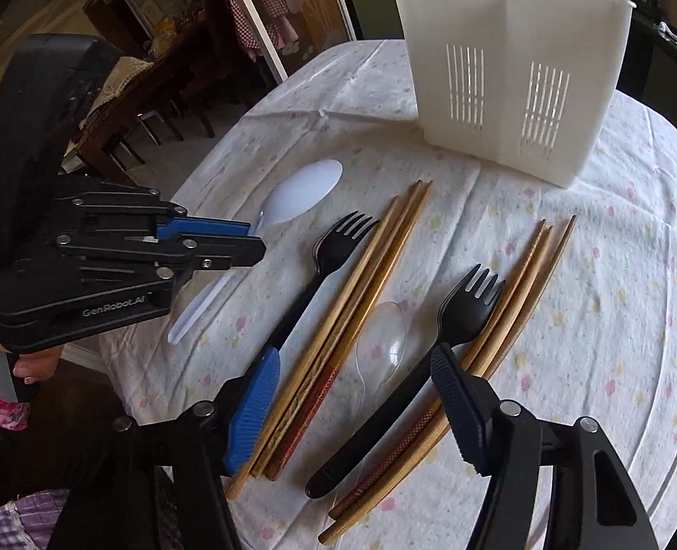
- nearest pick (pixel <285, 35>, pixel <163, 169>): pixel <285, 35>
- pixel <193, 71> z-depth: 175 cm
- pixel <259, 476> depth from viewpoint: 14 cm
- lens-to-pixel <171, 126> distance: 196 cm
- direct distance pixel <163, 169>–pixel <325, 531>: 244 cm
